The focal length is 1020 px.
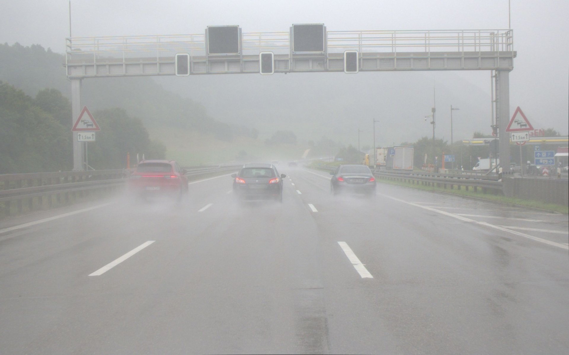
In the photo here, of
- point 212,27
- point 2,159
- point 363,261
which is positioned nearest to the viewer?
point 363,261

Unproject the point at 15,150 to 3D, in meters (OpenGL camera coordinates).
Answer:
(-10.65, 0.94, -40.53)

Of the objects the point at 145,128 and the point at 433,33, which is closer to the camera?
the point at 145,128

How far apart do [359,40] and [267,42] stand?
13.2ft

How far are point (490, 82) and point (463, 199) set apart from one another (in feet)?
16.0

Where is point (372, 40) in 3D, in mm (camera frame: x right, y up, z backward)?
(3960, 5862, -44675)

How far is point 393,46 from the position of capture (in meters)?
45.0

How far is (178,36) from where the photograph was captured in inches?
1757

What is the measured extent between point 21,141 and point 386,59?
1613cm

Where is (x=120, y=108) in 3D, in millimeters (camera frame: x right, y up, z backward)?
(-6568, 2628, -41105)

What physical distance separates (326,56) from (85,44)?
10.6m

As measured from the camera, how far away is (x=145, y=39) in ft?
148

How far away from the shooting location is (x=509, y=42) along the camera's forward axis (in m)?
45.0

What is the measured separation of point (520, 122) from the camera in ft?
135

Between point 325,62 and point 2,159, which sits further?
point 325,62

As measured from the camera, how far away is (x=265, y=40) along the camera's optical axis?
147 ft

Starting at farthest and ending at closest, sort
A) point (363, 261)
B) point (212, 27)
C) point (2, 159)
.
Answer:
point (212, 27) → point (2, 159) → point (363, 261)

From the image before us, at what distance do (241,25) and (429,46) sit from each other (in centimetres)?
838

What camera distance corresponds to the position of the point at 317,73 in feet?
147

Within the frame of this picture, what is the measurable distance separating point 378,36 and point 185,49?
8507mm

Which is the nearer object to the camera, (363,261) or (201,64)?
(363,261)

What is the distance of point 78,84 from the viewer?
134 feet

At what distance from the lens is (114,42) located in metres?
40.9
